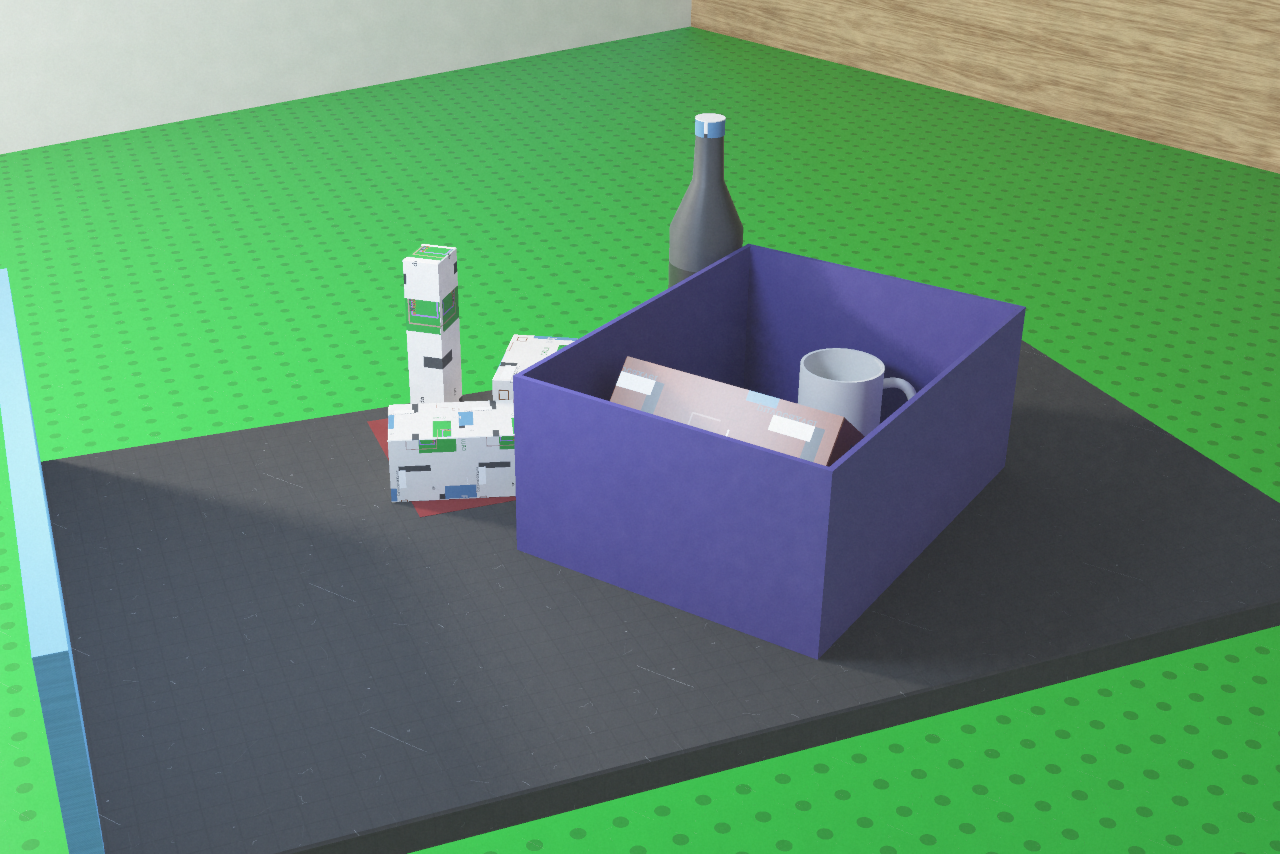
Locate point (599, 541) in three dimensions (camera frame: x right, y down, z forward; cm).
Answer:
(-3.4, 9.7, 133.8)

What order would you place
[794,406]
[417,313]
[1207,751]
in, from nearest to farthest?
[794,406], [417,313], [1207,751]

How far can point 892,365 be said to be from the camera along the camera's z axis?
5.171ft

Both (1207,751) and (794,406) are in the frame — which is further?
(1207,751)

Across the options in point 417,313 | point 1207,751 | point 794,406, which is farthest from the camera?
point 1207,751

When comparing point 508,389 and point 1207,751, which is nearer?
point 508,389

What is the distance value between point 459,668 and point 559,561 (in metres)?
0.172

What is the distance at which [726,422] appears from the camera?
134.7 centimetres

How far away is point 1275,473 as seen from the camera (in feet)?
9.685

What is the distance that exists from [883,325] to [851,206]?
282.7cm

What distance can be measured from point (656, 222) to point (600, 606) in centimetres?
294.7

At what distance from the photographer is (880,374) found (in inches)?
59.34

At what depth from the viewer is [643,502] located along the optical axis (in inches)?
50.94

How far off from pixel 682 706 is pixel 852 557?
187mm

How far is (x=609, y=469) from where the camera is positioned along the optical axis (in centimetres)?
130.1

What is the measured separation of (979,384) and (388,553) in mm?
551

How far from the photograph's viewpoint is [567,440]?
1.315m

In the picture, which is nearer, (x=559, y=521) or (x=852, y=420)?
(x=559, y=521)

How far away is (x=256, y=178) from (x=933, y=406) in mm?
3483

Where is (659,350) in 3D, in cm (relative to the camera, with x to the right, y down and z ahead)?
(1.9, -7.4, 151.3)

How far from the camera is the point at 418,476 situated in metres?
1.462

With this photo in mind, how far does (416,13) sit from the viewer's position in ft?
17.860

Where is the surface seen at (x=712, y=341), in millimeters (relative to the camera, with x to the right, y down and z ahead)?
(74, -87, 1601)
